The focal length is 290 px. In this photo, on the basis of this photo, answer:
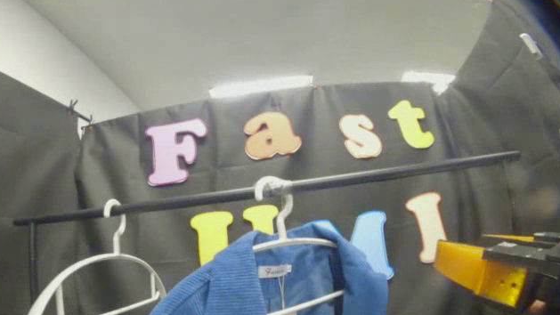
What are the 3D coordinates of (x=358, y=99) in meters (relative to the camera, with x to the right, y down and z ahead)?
(0.445, -0.359, 1.490)

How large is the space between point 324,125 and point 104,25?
2196 millimetres

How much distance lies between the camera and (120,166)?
1.231 metres

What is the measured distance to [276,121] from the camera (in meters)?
1.417

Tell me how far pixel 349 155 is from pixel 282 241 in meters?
0.997

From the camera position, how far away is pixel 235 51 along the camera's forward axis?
9.253 feet

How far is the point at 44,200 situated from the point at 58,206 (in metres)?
0.087

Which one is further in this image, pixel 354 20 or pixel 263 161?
pixel 354 20

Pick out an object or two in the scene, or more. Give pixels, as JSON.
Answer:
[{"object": "bare hanger", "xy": [88, 294]}]

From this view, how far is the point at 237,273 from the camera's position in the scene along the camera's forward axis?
0.944 ft

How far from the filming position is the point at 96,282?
0.875 metres

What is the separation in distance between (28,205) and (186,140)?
817 mm

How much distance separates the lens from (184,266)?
1005mm

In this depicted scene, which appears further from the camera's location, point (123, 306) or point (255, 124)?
point (255, 124)

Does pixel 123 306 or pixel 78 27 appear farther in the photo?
pixel 78 27

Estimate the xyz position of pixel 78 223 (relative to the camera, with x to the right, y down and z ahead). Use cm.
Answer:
(-90.6, 33.3, 102.3)

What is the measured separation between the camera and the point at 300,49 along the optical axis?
9.312 ft

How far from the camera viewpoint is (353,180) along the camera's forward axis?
0.418m
